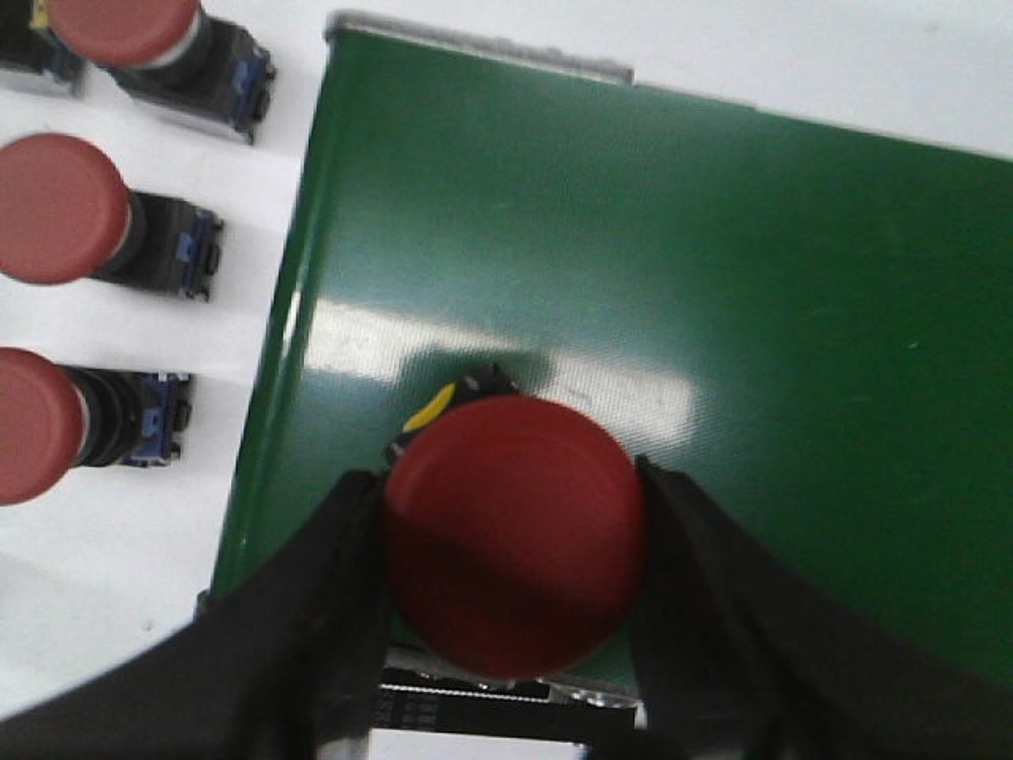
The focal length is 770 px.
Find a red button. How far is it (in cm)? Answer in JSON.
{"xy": [515, 502], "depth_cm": 10.9}
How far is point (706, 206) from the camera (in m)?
0.196
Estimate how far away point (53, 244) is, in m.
0.187
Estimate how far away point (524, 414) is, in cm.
11.5
